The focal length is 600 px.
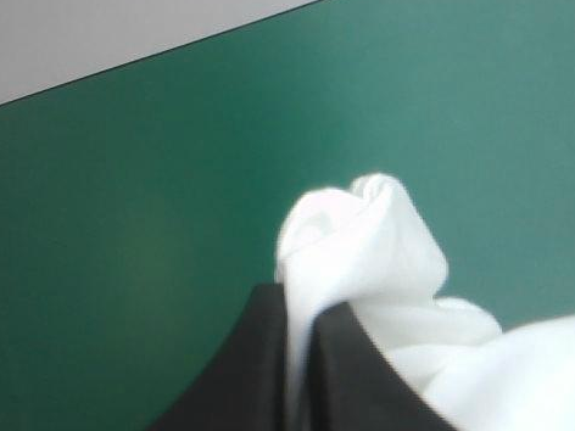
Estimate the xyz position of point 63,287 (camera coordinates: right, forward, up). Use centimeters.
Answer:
(-13.5, 37.4, -4.3)

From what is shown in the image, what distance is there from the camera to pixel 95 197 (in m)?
0.395

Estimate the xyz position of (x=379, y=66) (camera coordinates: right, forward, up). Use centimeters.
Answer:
(5.8, 37.5, 9.5)

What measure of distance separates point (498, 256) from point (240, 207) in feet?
0.485

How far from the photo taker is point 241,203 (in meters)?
0.363

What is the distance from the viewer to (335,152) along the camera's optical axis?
0.359 metres

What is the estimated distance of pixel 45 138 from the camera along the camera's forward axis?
0.428m

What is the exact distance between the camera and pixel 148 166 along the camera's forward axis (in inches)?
15.50

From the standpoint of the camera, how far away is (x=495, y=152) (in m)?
0.332

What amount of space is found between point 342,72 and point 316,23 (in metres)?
0.048

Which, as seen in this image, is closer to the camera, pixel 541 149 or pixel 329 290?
pixel 329 290

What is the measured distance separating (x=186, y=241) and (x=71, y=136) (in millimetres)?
129

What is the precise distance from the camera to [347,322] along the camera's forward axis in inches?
3.95

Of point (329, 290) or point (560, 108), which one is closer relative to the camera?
point (329, 290)

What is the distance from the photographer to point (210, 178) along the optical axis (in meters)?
0.376

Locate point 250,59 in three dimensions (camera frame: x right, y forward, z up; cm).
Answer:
(-2.6, 40.6, 10.7)

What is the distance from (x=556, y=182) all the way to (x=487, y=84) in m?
0.072

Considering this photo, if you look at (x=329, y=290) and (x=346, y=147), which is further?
(x=346, y=147)

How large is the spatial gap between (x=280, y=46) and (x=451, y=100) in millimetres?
123

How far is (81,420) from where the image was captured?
0.337 meters

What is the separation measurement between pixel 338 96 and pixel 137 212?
0.146 meters
